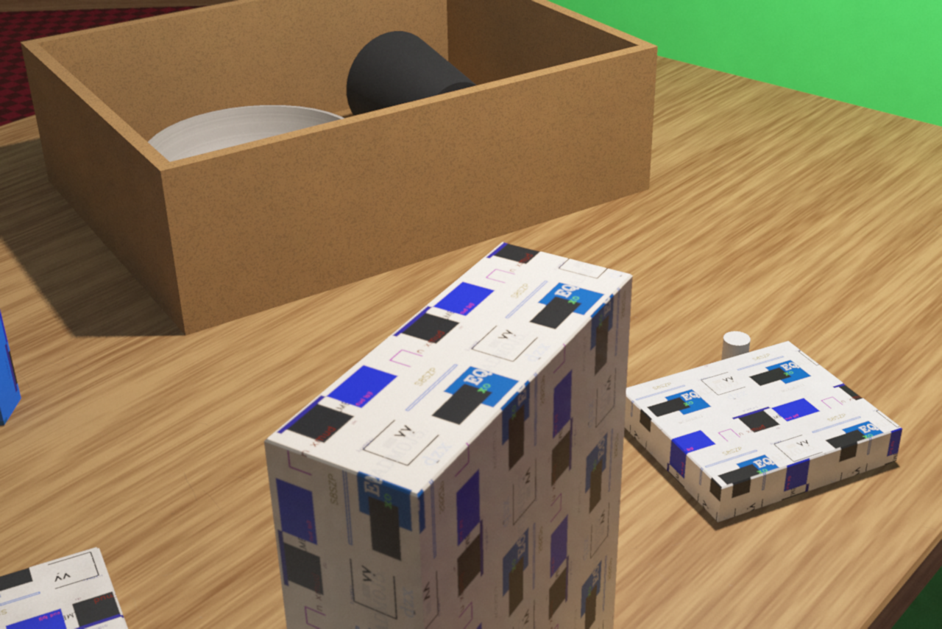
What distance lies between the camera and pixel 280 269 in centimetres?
87.8

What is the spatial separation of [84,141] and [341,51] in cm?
30.4

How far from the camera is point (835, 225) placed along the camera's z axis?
98.1 cm

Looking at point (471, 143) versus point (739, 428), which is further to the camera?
point (471, 143)

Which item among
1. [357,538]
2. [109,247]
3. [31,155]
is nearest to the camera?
[357,538]

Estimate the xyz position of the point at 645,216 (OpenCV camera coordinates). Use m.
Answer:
(0.136, -0.077, 1.000)

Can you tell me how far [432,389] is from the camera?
1.464ft

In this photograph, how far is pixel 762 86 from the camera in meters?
1.236

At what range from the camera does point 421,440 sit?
0.421m

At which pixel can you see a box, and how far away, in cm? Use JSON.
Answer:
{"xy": [758, 429], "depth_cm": 71.6}

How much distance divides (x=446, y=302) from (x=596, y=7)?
914mm

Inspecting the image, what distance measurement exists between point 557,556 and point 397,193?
0.434m

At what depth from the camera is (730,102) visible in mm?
1202

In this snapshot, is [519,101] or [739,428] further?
[519,101]

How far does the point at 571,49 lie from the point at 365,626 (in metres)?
0.709

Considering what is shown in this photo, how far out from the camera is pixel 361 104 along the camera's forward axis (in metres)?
1.093

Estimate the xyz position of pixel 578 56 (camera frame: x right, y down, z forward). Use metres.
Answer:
(0.089, -0.212, 1.054)

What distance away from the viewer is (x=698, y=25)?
50.01 inches
